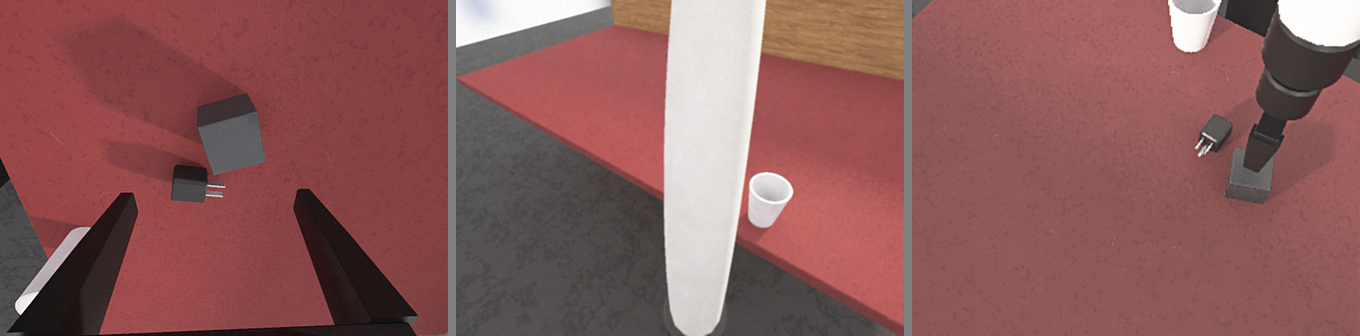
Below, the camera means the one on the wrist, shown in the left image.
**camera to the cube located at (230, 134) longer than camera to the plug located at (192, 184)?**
No

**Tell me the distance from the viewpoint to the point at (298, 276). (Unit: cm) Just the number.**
39.5

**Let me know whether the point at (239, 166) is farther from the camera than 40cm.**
No

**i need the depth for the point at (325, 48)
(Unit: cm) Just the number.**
19.5

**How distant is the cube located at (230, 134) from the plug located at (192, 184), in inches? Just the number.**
2.8

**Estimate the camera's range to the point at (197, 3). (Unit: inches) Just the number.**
6.7

